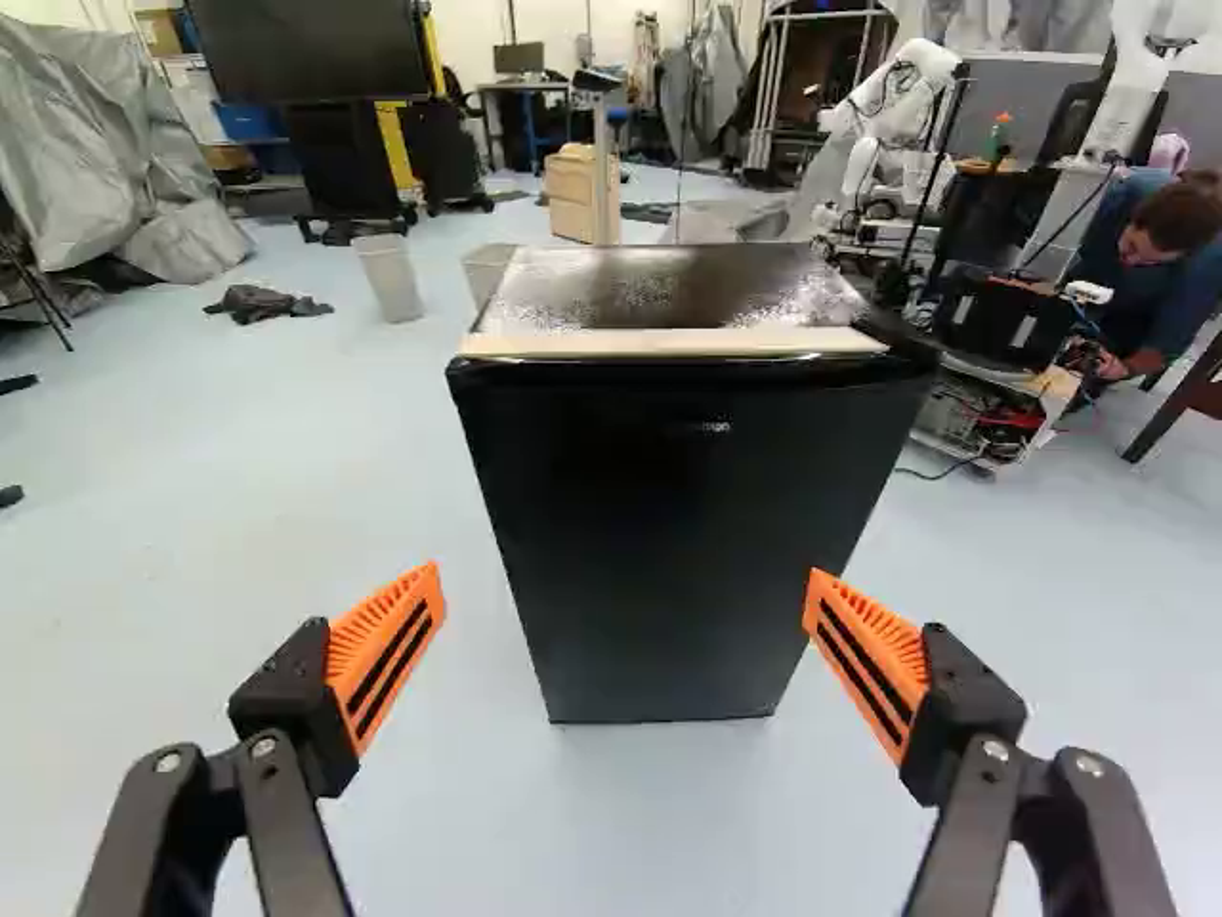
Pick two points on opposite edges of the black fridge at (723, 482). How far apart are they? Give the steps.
True size ≈ 46.4 cm
Edge pixels: (479, 485), (886, 481)
Apparent size = sqrt((886 - 479)^2 + (485 - 481)^2) = 407 px
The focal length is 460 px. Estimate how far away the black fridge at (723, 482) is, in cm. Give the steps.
Depth = focal length * true size / apparent size = 460 * 46.4 / 407 = 52.4 cm
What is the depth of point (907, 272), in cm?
215.3
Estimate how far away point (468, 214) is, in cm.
487.6
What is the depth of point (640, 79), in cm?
704.2
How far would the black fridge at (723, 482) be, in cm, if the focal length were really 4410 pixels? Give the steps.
Depth = focal length * true size / apparent size = 4410 * 46.4 / 407 = 502.8 cm
